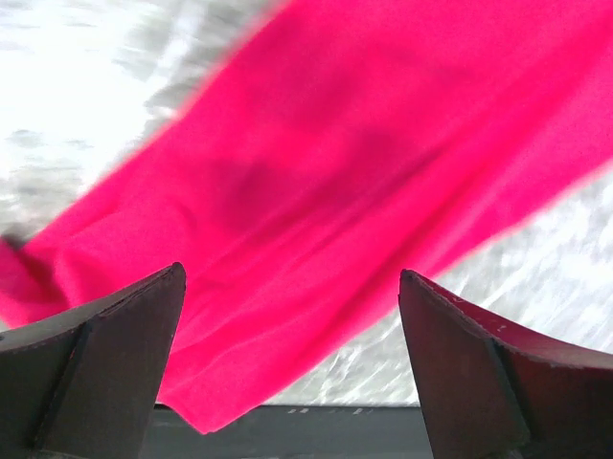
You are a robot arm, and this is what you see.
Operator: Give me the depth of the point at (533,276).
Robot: 29.6 cm
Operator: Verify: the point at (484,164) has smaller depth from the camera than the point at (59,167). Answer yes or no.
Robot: no
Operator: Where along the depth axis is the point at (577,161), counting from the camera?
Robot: 23.7 cm
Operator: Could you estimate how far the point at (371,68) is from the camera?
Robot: 18.1 cm
